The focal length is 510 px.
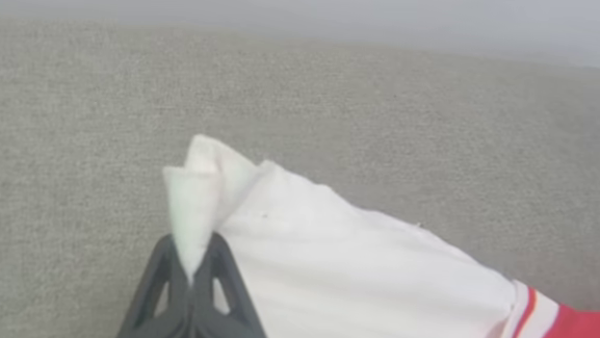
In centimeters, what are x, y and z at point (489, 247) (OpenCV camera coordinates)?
(10.8, 4.5, 31.4)

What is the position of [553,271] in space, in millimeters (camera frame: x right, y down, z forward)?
(147, 61, 322)

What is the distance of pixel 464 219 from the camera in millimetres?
319

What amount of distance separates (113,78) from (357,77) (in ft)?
0.562

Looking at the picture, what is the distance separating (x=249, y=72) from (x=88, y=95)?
10.7 cm

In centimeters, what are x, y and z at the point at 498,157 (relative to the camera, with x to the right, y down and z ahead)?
(13.2, -0.7, 37.1)

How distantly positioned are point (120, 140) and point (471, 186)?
217 millimetres

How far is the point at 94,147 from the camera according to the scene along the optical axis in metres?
0.257

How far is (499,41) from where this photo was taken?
2.307 feet

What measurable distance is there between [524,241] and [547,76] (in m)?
0.210

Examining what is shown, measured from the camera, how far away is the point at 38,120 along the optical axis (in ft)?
0.839

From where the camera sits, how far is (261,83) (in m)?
0.338

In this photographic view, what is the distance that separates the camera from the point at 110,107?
279mm

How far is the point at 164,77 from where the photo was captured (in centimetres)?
31.1

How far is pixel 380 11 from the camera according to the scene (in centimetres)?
59.6

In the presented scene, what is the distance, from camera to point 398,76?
0.398 metres

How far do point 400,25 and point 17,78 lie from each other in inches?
18.07

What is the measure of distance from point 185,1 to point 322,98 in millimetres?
230
